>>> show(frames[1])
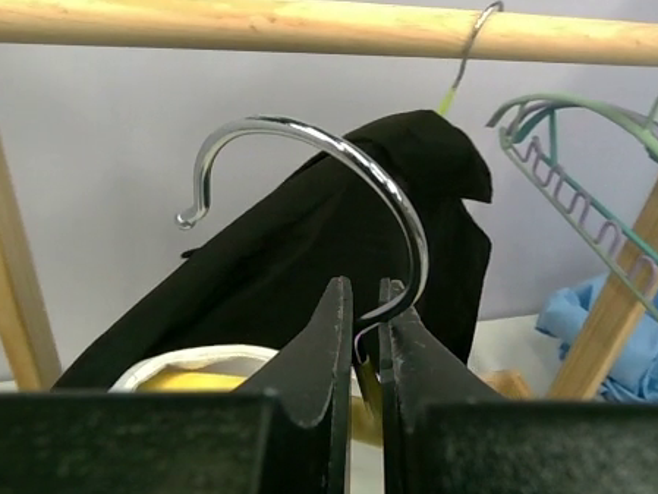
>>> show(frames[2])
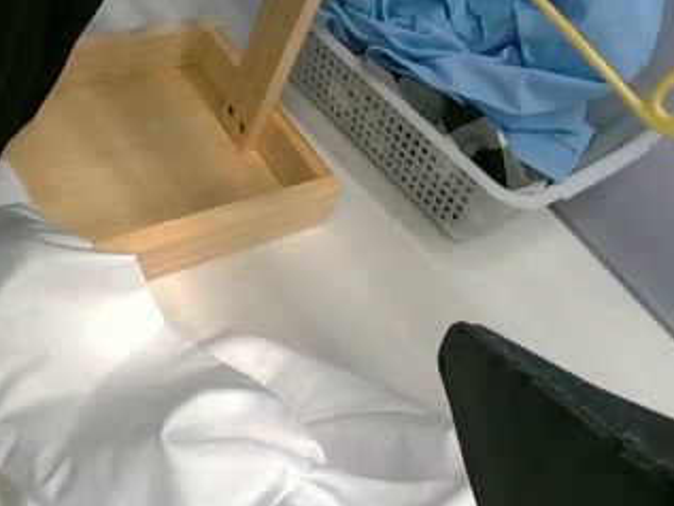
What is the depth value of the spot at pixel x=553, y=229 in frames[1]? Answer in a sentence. From the lens, the spot at pixel x=553, y=229 in frames[1] is about 0.875 m away.
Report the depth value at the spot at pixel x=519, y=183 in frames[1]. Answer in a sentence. The estimated depth of the spot at pixel x=519, y=183 in frames[1] from the camera is 0.801 m.
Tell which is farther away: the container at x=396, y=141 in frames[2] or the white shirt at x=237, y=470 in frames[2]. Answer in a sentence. Comparing the container at x=396, y=141 in frames[2] with the white shirt at x=237, y=470 in frames[2], the object at greater depth is the container.
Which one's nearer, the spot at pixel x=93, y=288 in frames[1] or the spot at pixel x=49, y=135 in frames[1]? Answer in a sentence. Looking at the spot at pixel x=93, y=288 in frames[1] and the spot at pixel x=49, y=135 in frames[1], the camera sits closer to the spot at pixel x=49, y=135 in frames[1].
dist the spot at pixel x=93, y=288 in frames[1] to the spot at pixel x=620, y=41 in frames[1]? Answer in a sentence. The segment joining the spot at pixel x=93, y=288 in frames[1] and the spot at pixel x=620, y=41 in frames[1] has a length of 0.650 m.
